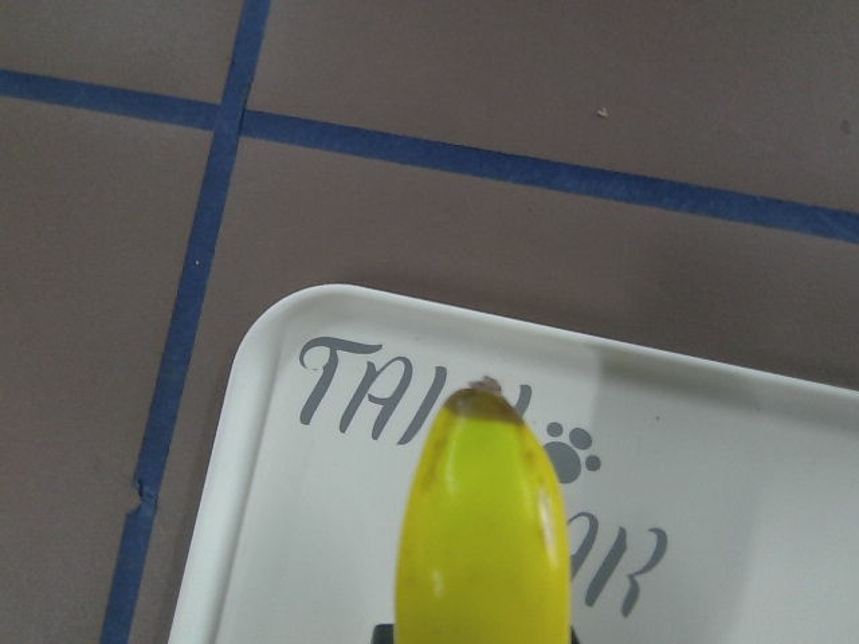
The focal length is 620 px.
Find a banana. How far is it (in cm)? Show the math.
Location: (485, 549)
Endpoints: (406, 511), (563, 511)
Size in the image = 563 - 406 = 157 px
Actual size: about 3.4 cm
Depth = focal length * actual size / size in the image = 620 * 3.4 / 157 = 13.4 cm
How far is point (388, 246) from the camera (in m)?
0.213
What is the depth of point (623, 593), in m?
0.196
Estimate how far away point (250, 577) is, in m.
0.207
